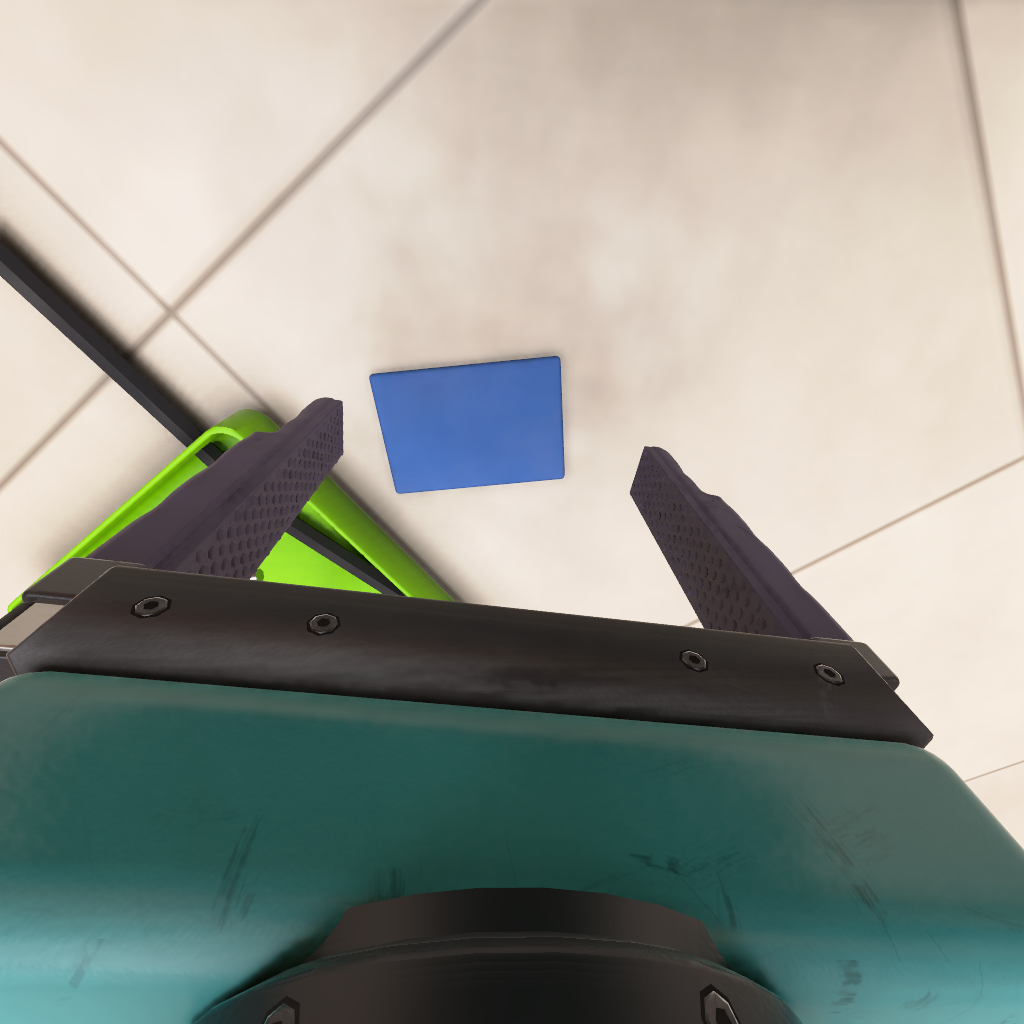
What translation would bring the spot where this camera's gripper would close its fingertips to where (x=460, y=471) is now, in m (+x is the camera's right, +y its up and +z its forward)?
(-0.022, -0.004, 0.064)

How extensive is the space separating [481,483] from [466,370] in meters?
0.065

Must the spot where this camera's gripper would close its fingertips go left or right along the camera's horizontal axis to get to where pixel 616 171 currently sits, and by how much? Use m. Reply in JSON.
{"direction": "right", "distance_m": 0.054}

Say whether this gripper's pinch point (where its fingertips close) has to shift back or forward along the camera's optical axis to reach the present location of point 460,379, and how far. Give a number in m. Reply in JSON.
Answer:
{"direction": "forward", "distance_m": 0.038}

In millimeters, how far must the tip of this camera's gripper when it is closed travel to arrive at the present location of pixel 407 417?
72

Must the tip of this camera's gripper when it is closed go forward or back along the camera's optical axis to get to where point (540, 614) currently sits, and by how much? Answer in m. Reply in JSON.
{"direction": "back", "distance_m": 0.126}

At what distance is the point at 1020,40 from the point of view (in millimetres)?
190

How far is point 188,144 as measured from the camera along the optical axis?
199mm

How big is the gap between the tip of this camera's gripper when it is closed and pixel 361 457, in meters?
0.101

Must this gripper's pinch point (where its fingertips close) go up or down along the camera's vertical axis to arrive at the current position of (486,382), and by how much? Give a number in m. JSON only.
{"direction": "up", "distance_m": 0.040}

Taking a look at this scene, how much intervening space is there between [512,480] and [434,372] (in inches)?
2.91

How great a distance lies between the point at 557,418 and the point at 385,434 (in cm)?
9.4

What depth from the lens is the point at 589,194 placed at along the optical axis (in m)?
0.211

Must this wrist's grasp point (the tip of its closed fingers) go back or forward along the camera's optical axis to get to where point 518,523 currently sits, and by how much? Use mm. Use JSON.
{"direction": "forward", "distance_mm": 88}

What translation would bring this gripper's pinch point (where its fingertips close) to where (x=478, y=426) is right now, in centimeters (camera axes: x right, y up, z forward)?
(-1.1, 1.9, 5.1)

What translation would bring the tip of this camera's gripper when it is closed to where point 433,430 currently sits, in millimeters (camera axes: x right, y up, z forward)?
(-35, 17, 52)

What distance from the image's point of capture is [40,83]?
0.188 meters

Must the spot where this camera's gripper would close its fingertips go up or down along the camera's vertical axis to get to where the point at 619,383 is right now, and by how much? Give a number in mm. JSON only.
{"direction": "up", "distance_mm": 42}

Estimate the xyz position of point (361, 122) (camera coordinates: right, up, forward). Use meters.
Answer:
(-0.063, 0.163, 0.197)

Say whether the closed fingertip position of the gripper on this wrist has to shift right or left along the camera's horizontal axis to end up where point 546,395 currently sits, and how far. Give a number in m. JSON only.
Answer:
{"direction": "right", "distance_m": 0.026}
